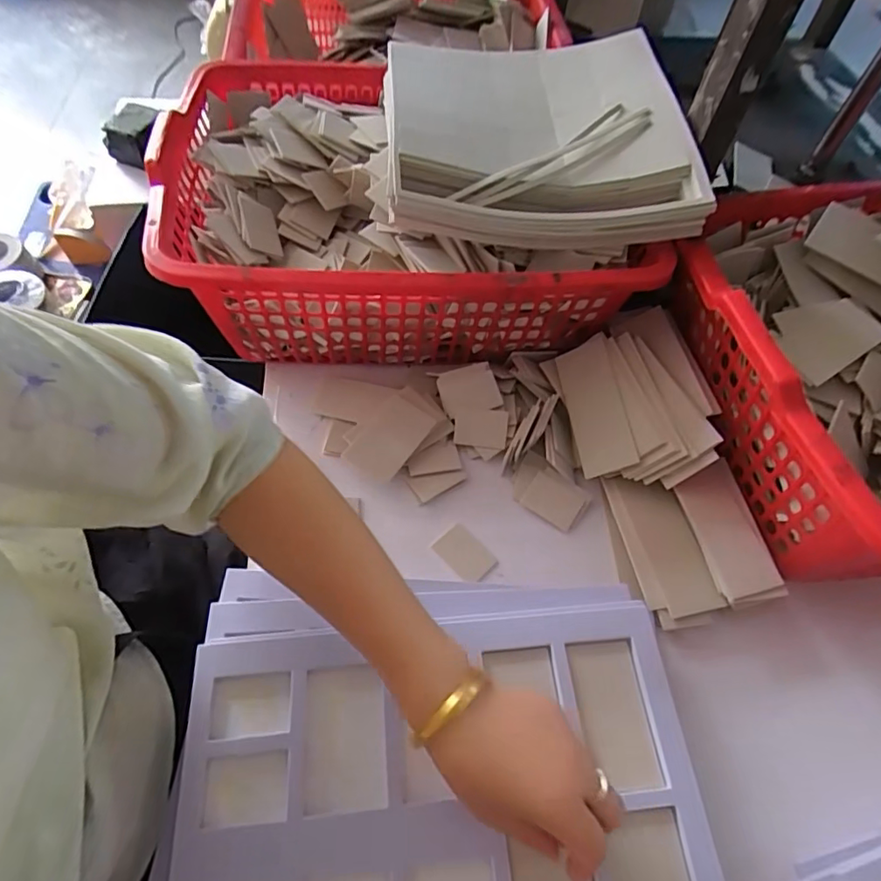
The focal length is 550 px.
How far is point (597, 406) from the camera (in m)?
0.553
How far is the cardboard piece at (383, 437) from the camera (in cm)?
55.4
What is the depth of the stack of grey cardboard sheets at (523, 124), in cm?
54.2
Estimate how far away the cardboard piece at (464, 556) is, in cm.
51.1
